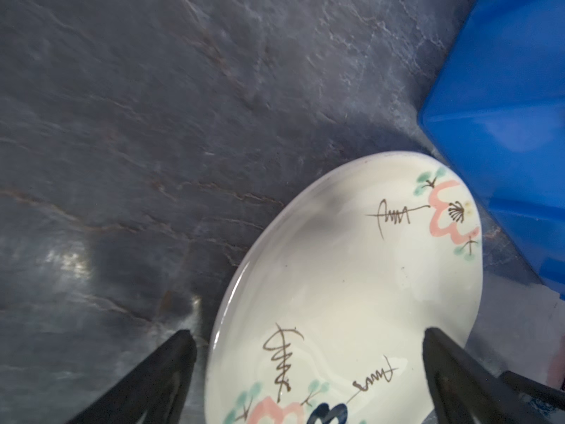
Q: Which is nearest the camera out of the spot at pixel (564, 137) and the spot at pixel (390, 335)?
A: spot at pixel (564, 137)
Q: Give me the depth of the spot at pixel (173, 70). [centimetres] Just the number.
A: 9.5
Q: Distance of the spot at pixel (52, 49) relative to the spot at pixel (41, 89) (centimetres)? Just the number.
A: 1.3
Q: Does the spot at pixel (494, 65) lie beyond 8 centimeters of the camera?
A: Yes
